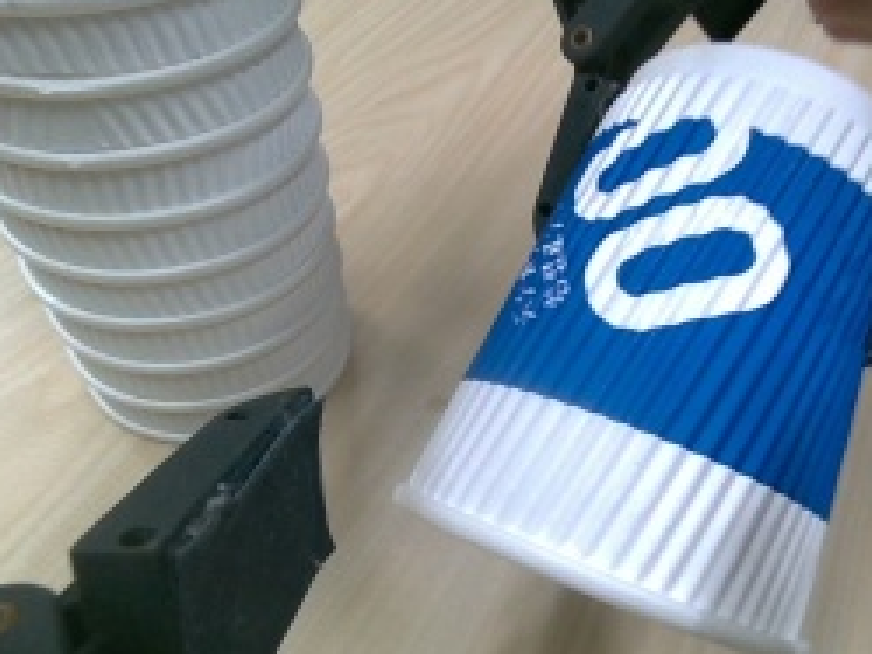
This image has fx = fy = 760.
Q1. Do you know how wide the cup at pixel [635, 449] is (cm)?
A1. 5.8

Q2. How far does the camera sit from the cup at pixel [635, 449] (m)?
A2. 0.105

